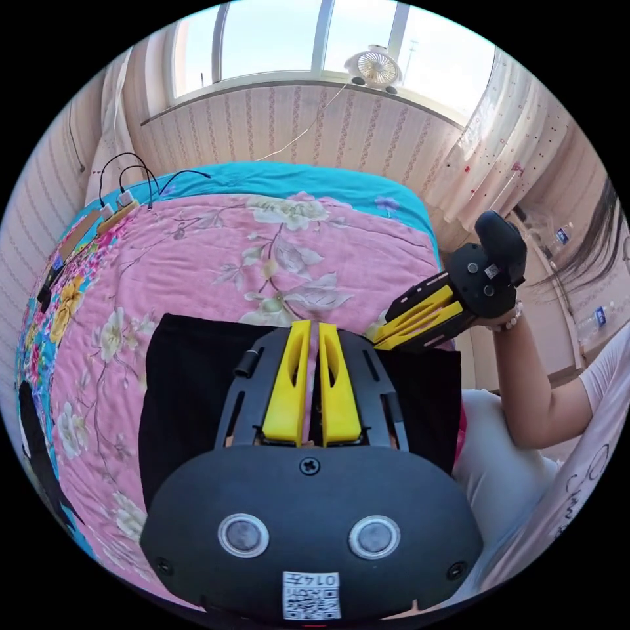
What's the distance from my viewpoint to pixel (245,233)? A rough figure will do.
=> 35 cm
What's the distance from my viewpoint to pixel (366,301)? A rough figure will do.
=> 31 cm
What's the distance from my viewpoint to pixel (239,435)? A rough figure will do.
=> 6 cm
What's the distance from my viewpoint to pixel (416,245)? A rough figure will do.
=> 39 cm
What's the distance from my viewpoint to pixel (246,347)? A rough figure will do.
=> 26 cm
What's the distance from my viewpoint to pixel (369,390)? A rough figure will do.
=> 8 cm
